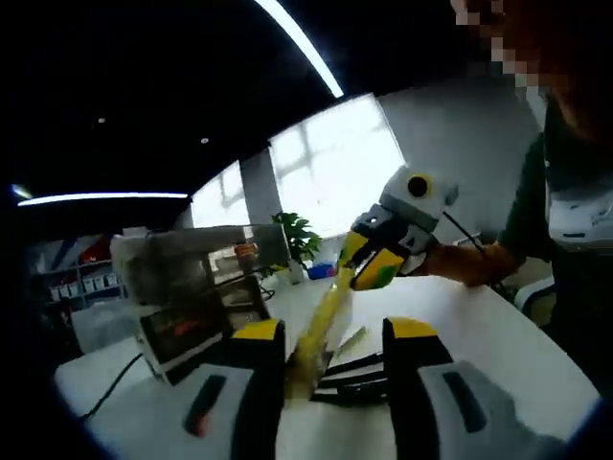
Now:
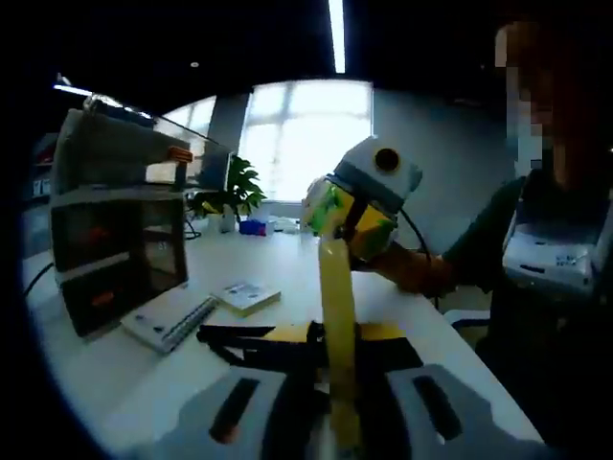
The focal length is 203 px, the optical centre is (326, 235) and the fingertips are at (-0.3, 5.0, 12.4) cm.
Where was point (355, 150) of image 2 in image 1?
[392, 182]
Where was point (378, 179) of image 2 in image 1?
[414, 205]
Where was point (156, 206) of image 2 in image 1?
[232, 287]
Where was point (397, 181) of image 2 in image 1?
[430, 203]
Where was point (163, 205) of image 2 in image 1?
[238, 285]
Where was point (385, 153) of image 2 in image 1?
[415, 181]
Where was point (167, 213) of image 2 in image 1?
[244, 289]
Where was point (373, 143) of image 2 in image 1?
[404, 172]
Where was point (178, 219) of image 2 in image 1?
[256, 291]
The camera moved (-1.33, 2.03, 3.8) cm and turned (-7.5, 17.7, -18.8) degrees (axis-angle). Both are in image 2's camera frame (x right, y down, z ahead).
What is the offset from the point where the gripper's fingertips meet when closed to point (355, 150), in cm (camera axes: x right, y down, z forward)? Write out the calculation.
In image 1: (392, 182)
Lens distortion: too large to triangulate
Depth by eye ≈ 18.5 cm
Right of the camera ≈ 2.9 cm
Down from the camera ≈ -8.3 cm
Offset = (right, down, depth) - fingertips = (2.9, -8.3, 18.5) - (-0.3, 5.0, 12.4) = (3.2, -13.3, 6.1) cm
Between the fingers? no
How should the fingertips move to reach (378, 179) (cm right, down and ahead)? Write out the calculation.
In image 1: (414, 205)
Lens distortion: too large to triangulate
Depth by eye ≈ 18.5 cm
Right of the camera ≈ 5.0 cm
Down from the camera ≈ -5.4 cm
Offset = (right, down, depth) - fingertips = (5.0, -5.4, 18.5) - (-0.3, 5.0, 12.4) = (5.3, -10.4, 6.1) cm
Between the fingers? no
